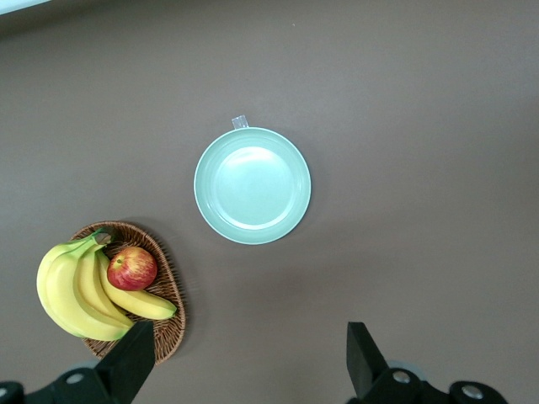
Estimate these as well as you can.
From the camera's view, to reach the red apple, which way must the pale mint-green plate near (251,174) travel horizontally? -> Left
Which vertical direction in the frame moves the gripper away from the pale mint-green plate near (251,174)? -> Down
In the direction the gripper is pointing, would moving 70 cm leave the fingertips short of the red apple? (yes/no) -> No
